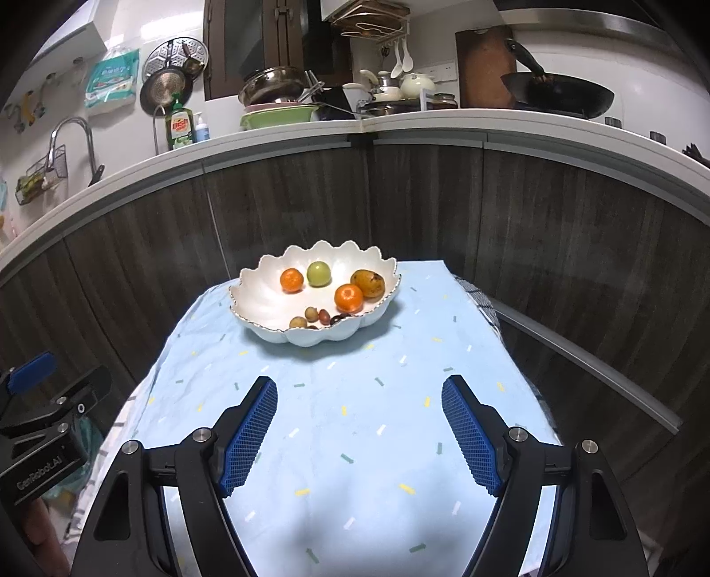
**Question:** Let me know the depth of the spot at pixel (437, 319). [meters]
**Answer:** 0.417 meters

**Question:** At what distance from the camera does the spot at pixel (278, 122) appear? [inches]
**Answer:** 30.0 inches

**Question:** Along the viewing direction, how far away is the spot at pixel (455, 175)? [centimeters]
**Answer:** 48.9 centimeters

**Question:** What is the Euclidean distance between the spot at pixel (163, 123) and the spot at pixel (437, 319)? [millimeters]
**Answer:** 1113 millimeters

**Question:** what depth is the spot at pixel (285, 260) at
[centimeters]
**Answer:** 53.0 centimeters

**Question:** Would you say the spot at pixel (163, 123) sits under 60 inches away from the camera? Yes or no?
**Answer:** yes

